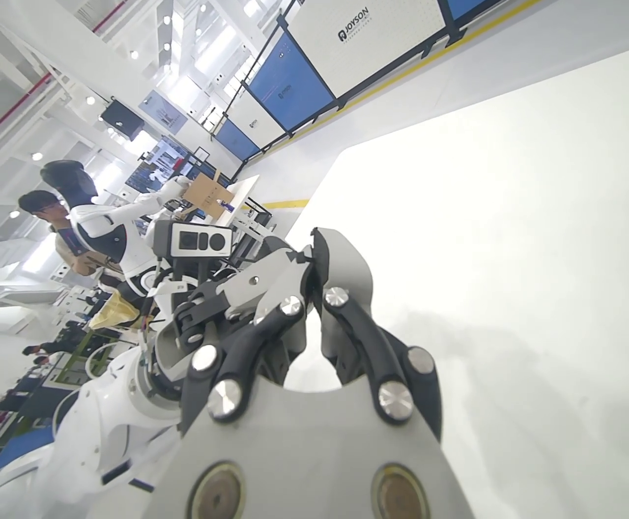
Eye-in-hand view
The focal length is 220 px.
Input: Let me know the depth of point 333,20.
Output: ~239.5 cm
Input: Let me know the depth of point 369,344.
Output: ~7.2 cm
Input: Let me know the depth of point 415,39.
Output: ~225.1 cm
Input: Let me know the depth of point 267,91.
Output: ~357.6 cm
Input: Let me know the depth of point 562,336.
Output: ~18.6 cm
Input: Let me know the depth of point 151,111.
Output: ~378.1 cm
